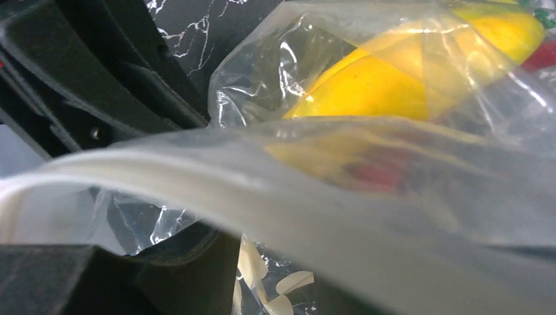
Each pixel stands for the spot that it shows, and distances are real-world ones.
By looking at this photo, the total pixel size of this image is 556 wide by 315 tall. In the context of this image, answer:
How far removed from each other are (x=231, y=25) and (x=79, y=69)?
4.99 inches

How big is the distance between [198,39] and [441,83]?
0.590 ft

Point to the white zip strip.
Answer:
(216, 177)

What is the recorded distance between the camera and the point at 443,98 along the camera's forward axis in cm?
13.2

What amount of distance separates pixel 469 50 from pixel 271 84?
115mm

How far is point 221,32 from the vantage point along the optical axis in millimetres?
211

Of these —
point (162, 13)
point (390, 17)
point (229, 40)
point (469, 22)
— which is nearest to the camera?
point (469, 22)

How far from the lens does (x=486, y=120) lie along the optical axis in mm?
126

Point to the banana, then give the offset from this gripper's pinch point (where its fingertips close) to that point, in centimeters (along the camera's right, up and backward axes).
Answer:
(393, 81), offset (5.8, 5.7, 1.1)

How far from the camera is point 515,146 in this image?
12.5 cm

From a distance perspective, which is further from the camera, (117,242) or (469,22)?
(117,242)

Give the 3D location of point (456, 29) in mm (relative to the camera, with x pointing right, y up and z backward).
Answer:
(82, 60, -129)

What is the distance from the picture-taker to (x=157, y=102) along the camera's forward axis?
0.440 feet

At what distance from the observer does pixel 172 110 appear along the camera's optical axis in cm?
13.8

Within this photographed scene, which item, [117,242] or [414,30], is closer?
[414,30]

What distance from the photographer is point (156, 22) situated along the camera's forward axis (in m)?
0.247

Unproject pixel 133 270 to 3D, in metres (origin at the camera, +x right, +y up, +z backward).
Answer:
(-0.022, -0.016, -0.042)

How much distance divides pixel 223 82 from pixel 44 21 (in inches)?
5.01
